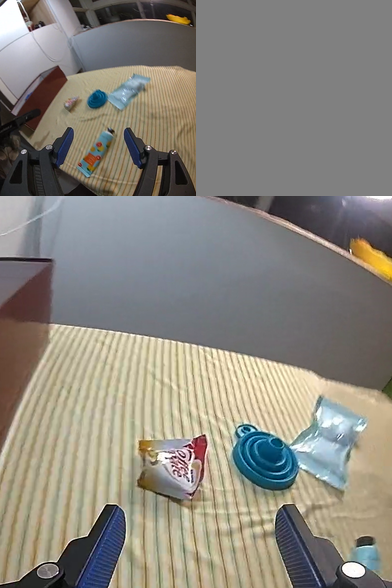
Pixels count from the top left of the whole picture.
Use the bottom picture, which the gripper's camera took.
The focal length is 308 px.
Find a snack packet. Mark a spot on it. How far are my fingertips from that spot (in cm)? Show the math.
Where the fingertips would meet: pixel (200, 511), depth ≈ 13.1 cm
Snack packet: pixel (174, 465), depth ≈ 22.2 cm
Forward = object depth - fingertip depth = 22.2 - 13.1 = 9.1 cm
Right of the fingertips ≈ -1.9 cm
Down from the fingertips ≈ -0.9 cm
Total distance = sqrt(forward^2 + right^2 + down^2) = sqrt(9.1^2 + (-1.9)^2 + (-0.9)^2) = 9.3 cm
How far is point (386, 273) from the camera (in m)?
0.706
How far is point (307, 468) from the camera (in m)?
0.284
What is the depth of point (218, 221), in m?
0.561
